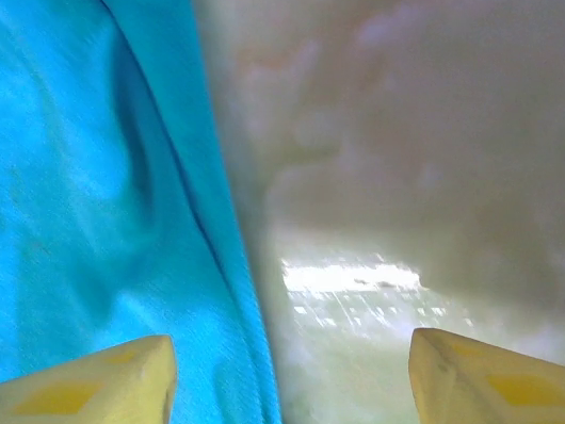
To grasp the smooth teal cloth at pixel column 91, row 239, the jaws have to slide left.
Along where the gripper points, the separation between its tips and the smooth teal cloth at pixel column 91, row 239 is 5cm.
